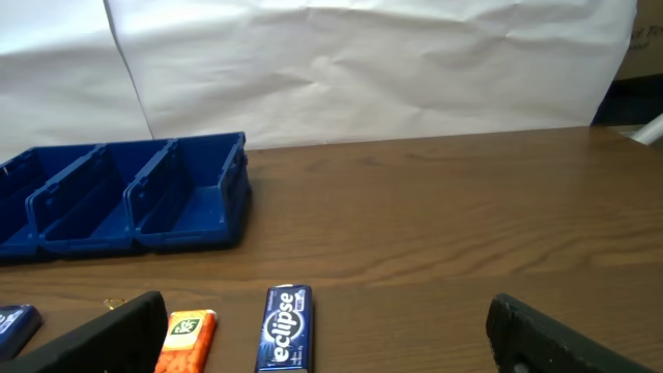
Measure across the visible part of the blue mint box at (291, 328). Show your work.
True size ≈ 3.9 cm
Edge pixels: (261, 328), (312, 328)
Size in the image = 312 − 261 = 51 px
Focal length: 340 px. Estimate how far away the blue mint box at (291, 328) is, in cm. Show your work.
Depth = focal length × true size ÷ size in the image = 340 × 3.9 ÷ 51 = 26.0 cm
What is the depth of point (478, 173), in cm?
50.1
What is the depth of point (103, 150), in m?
0.45
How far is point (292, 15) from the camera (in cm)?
49.4
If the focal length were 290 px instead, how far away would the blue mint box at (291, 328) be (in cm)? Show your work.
Depth = focal length × true size ÷ size in the image = 290 × 3.9 ÷ 51 = 22.2 cm
